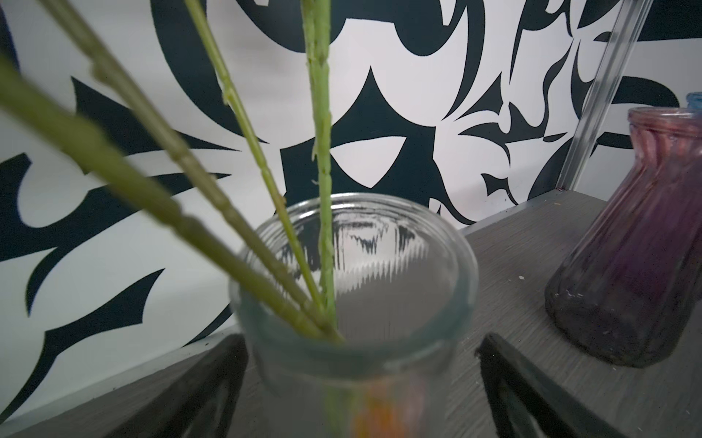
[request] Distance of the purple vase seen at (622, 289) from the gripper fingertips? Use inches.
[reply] around 10.8 in
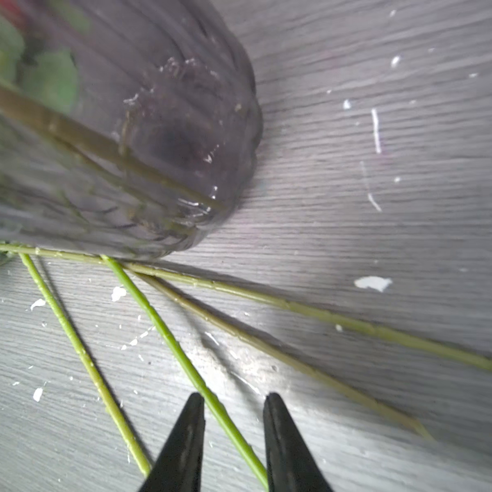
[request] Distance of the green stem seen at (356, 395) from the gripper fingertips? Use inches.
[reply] around 2.1 in
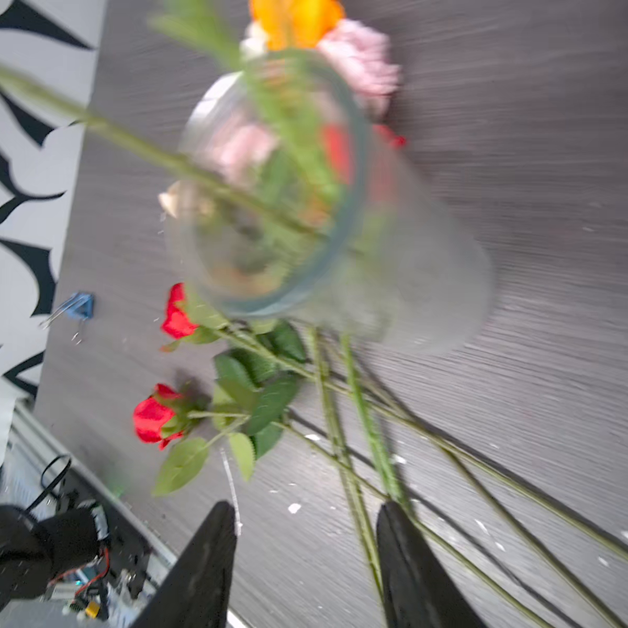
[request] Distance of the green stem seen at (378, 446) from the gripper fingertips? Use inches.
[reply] around 6.9 in
